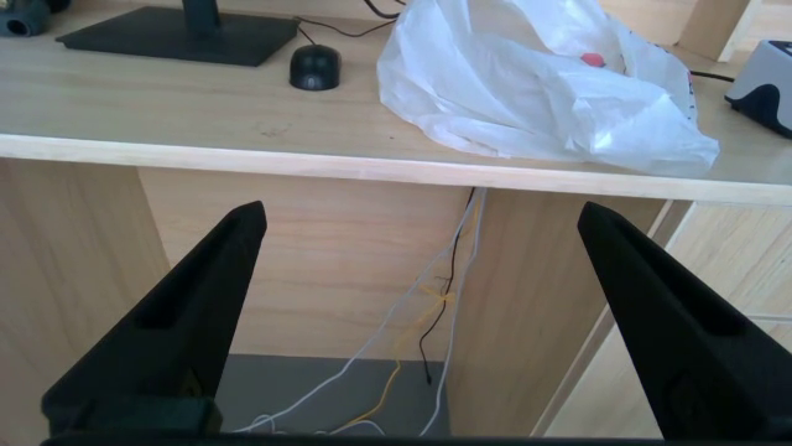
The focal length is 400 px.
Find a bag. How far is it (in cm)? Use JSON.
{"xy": [524, 78], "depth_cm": 26.0}
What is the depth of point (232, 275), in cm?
9.9
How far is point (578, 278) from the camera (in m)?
0.473
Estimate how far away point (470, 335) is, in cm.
88.9
